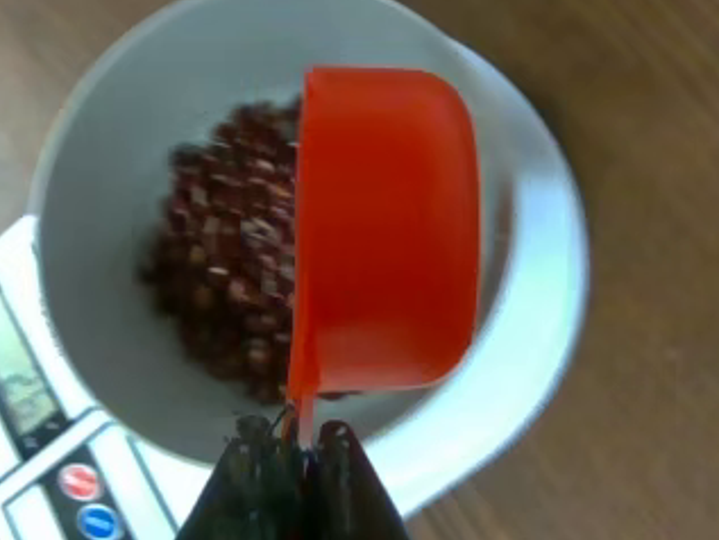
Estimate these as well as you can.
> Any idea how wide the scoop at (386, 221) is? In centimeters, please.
2.8 cm
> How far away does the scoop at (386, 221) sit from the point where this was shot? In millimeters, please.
Looks like 111 mm.
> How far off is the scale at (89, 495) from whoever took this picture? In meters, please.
About 0.237 m.
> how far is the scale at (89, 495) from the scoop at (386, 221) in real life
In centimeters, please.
Looks like 17.7 cm.
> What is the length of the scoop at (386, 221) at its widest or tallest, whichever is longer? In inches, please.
About 2.1 in.
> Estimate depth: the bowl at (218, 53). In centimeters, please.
That's 21.0 cm.
